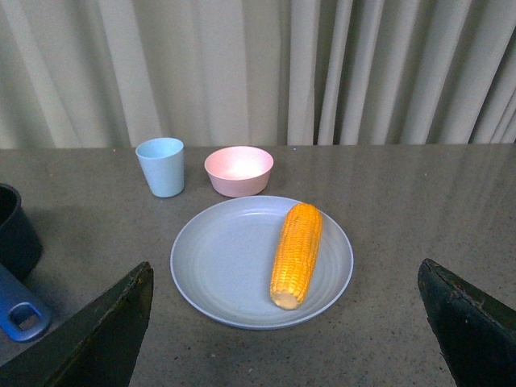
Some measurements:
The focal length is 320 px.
<question>Which way should I jog the tool to line it up with the ribbed yellow-orange corn located at (301,231), left or right? Reply in plain English.</question>
<answer>Going by the photo, right.</answer>
<question>From fingertips to the plate located at (222,253), what's the distance, in cm? No need to be exact. Reply in plain English.</question>
<answer>Looks like 34 centimetres.</answer>
<question>Would the ribbed yellow-orange corn located at (301,231) remain out ahead of the end effector after it moves 10 centimetres forward?</question>
<answer>yep</answer>
